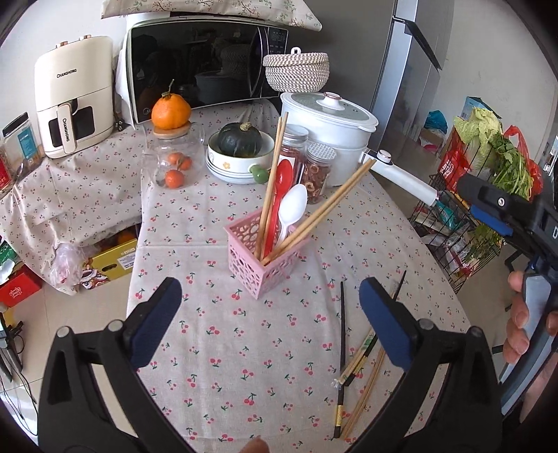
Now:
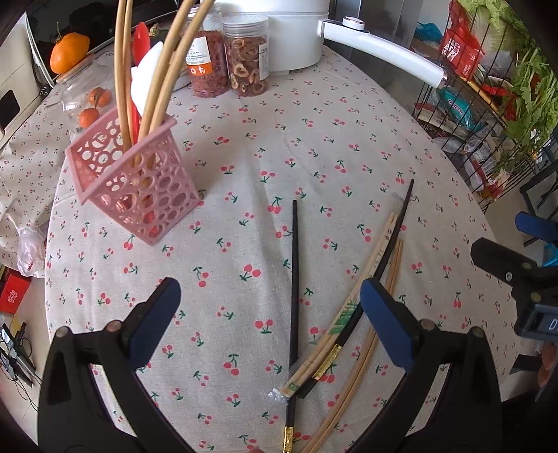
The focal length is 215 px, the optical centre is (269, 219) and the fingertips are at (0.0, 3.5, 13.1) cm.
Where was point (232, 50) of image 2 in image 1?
[308, 171]
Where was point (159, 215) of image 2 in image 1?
[271, 283]
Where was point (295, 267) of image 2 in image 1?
[342, 317]
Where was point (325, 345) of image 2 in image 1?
[359, 355]
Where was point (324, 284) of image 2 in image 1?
[357, 326]
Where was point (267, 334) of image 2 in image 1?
[329, 350]
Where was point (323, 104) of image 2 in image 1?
[356, 217]
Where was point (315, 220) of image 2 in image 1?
[352, 293]
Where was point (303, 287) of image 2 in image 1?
[347, 327]
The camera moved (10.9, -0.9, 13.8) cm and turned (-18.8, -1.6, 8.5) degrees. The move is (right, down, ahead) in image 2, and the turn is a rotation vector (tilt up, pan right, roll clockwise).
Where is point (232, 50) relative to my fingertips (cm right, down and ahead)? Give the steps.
Same point in image 1: (308, 171)
Lens distortion: too large to triangulate
Estimated depth ≈ 20.4 cm
Right of the camera ≈ -4.7 cm
Down from the camera ≈ -21.2 cm
From the fingertips = (right, down, depth) - fingertips = (-4.7, -21.2, 20.4) - (0.0, 3.5, 13.1) = (-4.7, -24.7, 7.3) cm
Between the fingers? no
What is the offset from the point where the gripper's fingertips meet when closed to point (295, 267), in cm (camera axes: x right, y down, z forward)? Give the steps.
Same point in image 1: (342, 317)
Lens distortion: too large to triangulate
Estimated depth ≈ 16.8 cm
Right of the camera ≈ 2.1 cm
Down from the camera ≈ 3.9 cm
From the fingertips = (right, down, depth) - fingertips = (2.1, 3.9, 16.8) - (0.0, 3.5, 13.1) = (2.1, 0.4, 3.7) cm
Between the fingers? no
